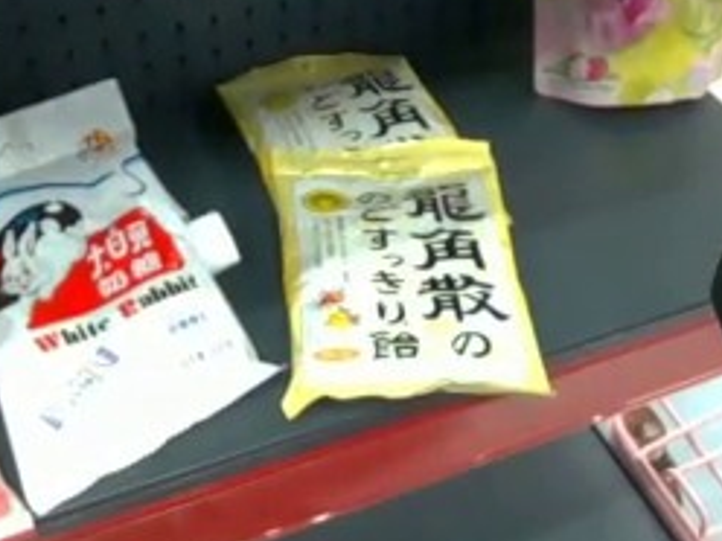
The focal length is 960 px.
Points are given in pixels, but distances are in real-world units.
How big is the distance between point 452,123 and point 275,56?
0.128 meters

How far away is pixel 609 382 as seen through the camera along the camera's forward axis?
1.679ft

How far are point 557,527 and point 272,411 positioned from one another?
1.576 feet

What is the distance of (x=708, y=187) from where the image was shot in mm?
603

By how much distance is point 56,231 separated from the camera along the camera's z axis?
473mm

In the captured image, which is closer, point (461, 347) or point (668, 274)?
point (461, 347)

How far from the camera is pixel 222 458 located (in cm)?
43.8

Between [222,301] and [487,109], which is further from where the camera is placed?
[487,109]

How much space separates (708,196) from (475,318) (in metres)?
0.206

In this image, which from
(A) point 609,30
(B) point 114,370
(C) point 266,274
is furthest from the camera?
(A) point 609,30

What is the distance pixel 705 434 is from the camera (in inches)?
42.38

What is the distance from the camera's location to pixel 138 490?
16.66 inches

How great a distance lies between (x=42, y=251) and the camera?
1.520ft

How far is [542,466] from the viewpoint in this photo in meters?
0.892

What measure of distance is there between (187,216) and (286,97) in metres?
0.115

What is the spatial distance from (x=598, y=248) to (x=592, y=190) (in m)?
0.051

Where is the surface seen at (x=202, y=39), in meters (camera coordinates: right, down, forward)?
(-0.103, -0.148, 0.613)

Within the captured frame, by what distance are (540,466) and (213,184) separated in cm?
47.3

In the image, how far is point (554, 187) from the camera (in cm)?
59.3

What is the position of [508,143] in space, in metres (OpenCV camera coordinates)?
(0.092, -0.079, 0.619)

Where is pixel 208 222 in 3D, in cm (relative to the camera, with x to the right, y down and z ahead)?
(-8.3, -2.5, 50.9)

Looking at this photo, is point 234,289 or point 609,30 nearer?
point 234,289

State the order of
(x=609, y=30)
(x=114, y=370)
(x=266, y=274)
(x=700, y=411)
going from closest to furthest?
(x=114, y=370)
(x=266, y=274)
(x=609, y=30)
(x=700, y=411)
